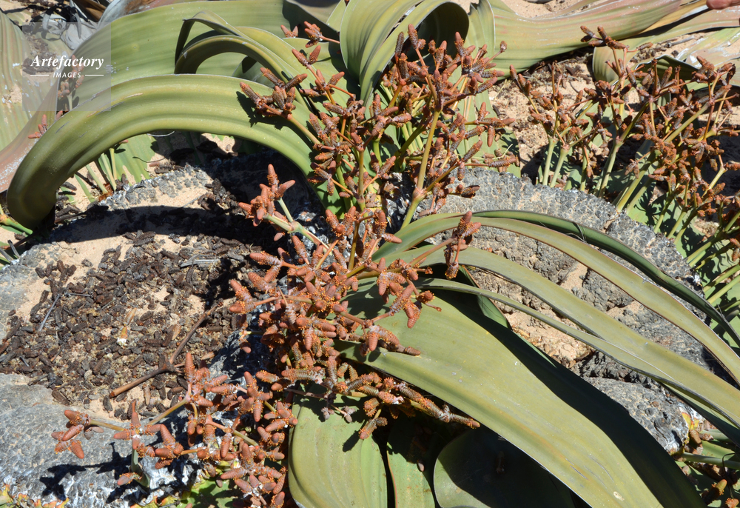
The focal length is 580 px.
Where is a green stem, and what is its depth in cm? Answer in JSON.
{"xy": [427, 151], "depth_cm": 62.9}
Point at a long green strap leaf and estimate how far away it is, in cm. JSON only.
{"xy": [141, 119], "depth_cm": 67.9}
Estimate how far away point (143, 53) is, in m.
0.886
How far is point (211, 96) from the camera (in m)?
0.691
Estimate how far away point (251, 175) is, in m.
0.932
